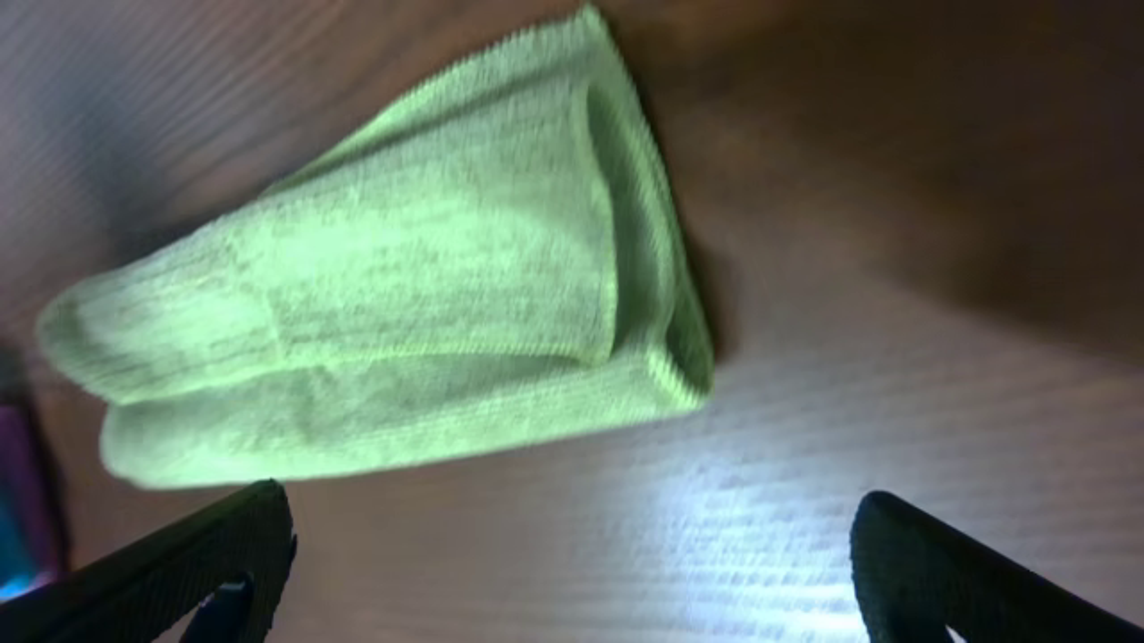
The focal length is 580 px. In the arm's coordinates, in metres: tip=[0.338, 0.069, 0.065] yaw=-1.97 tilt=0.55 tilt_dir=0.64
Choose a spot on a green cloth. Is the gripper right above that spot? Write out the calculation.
Green cloth: pixel (431, 311)
Where the gripper would land: (696, 407)
Error right in the image ~ -0.081 m
Error up in the image ~ 0.023 m
Image right, in the arm's axes = (cos(yaw), sin(yaw)) = (cos(-1.97), sin(-1.97)) = (-0.389, -0.921)
Image up, in the arm's axes = (-sin(yaw), cos(yaw)) = (0.921, -0.389)
Move = error right * image right + error up * image up = -0.081 * (-0.389, -0.921) + 0.023 * (0.921, -0.389) = (0.053, 0.066) m
New position = tip + move = (0.338, 0.069) + (0.053, 0.066) = (0.391, 0.135) m
Distance to move = sqrt(0.053**2 + 0.066**2) = 0.085 m
Lined up (within 0.02 m)? 0.085 >= 0.02, so no
